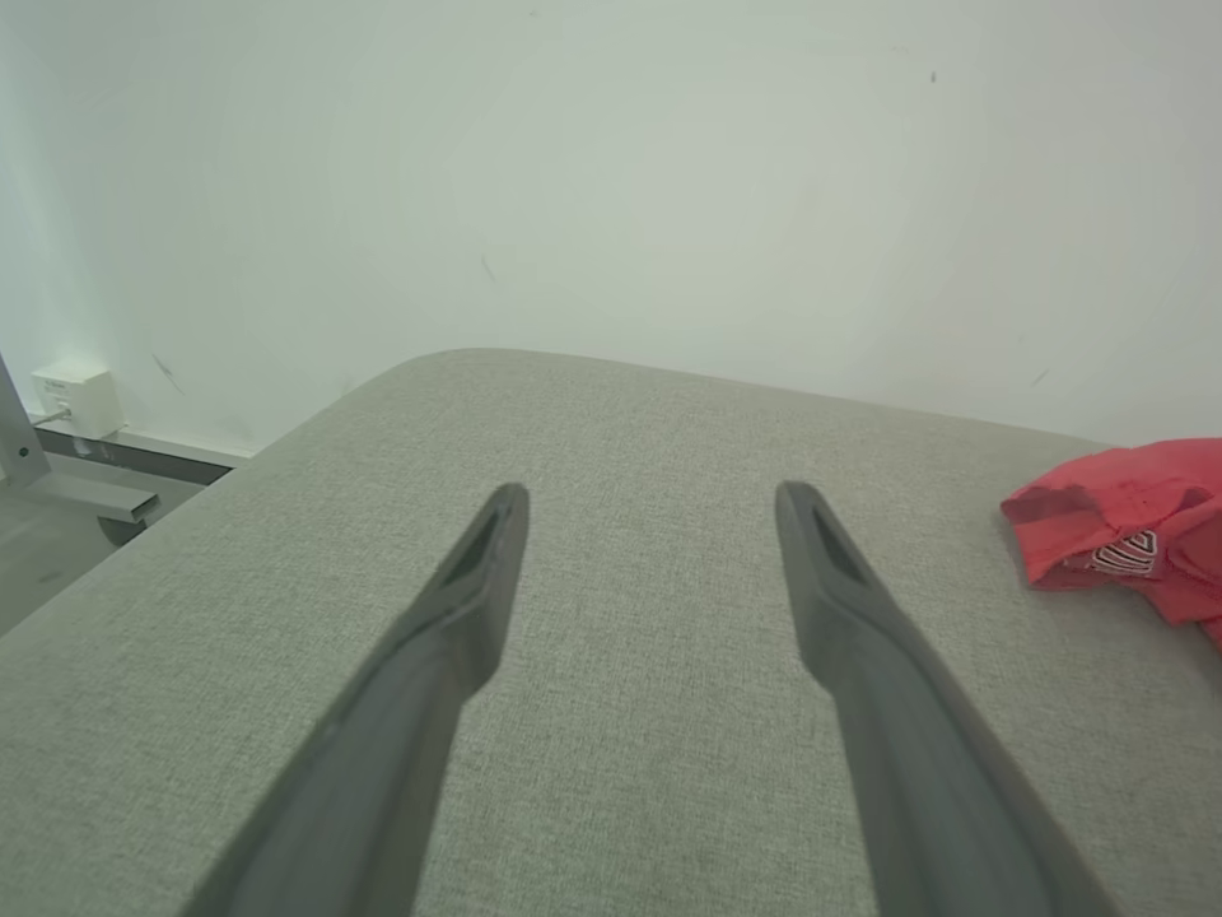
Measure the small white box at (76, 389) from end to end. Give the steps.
Actual size: about 10.6 cm
Edges: (69, 362), (89, 437)
Size in pixels = sqrt((89 - 69)^2 + (437 - 362)^2) = 78 px
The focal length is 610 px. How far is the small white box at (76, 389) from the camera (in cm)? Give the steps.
Distance from the camera = focal length * actual size / size in pixels = 610 * 10.6 / 78 = 82.9 cm
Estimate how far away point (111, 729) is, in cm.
20.8
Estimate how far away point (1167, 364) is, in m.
0.58
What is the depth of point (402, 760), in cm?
6.4
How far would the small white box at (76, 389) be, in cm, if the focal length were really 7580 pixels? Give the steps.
Distance from the camera = focal length * actual size / size in pixels = 7580 * 10.6 / 78 = 1030.1 cm
